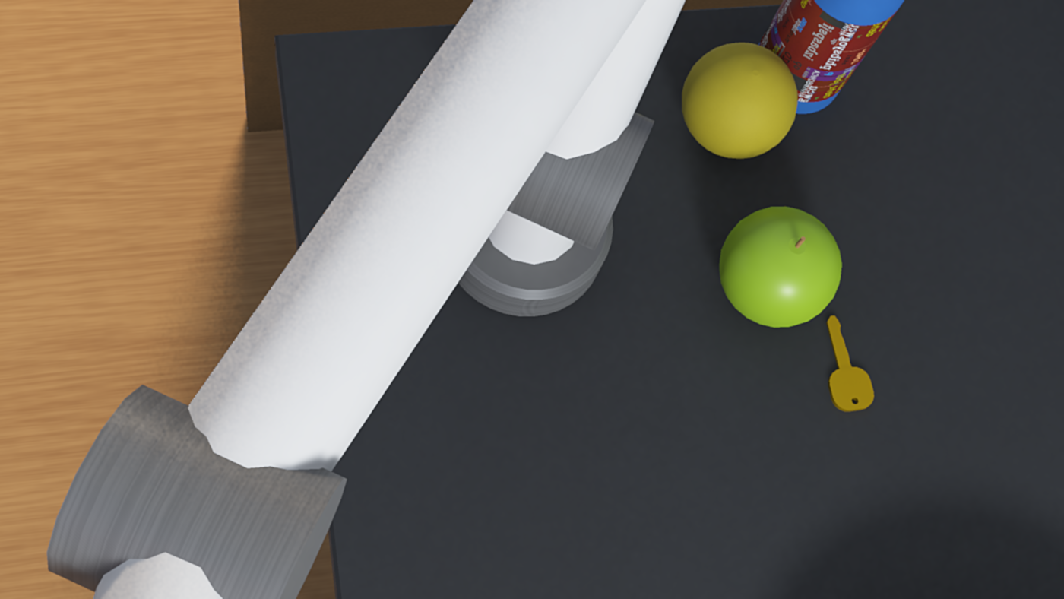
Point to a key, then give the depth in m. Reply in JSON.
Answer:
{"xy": [847, 375], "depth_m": 0.846}

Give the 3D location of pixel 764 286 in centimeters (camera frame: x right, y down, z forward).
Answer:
(12.6, -0.7, 80.4)

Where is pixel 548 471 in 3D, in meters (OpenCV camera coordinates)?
(0.009, 0.093, 0.805)

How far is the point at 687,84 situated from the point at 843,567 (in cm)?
28.4

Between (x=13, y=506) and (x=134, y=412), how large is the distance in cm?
107.3

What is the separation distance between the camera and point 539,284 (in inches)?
31.64

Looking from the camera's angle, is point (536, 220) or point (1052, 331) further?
point (1052, 331)

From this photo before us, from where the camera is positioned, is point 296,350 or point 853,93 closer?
point 296,350

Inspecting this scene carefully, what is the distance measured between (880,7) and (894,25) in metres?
0.152

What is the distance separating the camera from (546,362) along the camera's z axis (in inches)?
32.52

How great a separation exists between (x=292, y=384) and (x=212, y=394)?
0.029 m

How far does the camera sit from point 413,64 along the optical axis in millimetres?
878

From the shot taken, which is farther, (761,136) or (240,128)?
(240,128)

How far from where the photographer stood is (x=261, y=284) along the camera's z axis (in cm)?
160.0

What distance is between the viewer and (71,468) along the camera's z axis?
150.3 centimetres

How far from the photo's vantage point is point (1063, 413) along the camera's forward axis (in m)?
0.862

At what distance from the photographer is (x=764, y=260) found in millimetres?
803

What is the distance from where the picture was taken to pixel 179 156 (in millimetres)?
1638
